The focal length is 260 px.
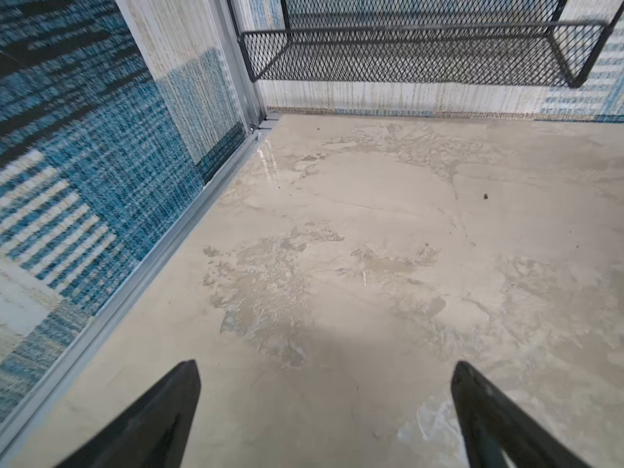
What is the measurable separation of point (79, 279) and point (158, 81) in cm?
22.4

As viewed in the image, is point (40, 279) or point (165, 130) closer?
point (40, 279)

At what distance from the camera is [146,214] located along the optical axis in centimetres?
32.8

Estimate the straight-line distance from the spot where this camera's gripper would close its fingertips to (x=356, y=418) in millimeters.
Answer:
81

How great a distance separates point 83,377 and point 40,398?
0.05m

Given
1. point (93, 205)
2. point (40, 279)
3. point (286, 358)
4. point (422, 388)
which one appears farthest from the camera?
point (93, 205)

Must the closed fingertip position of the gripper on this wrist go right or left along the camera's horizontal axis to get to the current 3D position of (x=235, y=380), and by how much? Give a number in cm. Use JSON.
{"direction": "left", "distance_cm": 5.5}

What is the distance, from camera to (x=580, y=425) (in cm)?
13.5

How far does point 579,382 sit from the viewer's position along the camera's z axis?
146 mm

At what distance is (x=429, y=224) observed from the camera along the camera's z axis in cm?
23.7

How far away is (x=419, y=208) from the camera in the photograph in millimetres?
251

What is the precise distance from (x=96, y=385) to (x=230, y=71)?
15.60 inches

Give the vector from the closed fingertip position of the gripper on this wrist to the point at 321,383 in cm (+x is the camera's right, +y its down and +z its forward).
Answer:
(0.1, 4.1, 7.2)

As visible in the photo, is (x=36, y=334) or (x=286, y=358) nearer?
(x=286, y=358)

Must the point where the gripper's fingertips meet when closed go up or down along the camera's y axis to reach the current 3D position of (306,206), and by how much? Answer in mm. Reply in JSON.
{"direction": "up", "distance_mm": 75}

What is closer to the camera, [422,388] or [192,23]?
[422,388]

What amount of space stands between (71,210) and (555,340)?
0.40 m

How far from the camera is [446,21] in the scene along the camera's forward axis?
0.28 meters

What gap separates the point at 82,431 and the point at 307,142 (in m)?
0.33

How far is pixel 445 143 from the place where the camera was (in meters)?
0.32

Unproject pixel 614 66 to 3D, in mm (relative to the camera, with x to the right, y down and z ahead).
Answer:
(352, -182, 281)

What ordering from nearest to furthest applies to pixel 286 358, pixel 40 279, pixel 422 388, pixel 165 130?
pixel 422 388 < pixel 286 358 < pixel 40 279 < pixel 165 130

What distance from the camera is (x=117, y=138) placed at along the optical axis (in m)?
0.29

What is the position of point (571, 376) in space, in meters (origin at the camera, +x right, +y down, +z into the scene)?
(0.154, 0.079, 0.148)

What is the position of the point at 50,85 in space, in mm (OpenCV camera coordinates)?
(-221, -118, 229)

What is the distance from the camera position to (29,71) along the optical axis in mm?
217

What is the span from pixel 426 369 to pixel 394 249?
0.301 feet
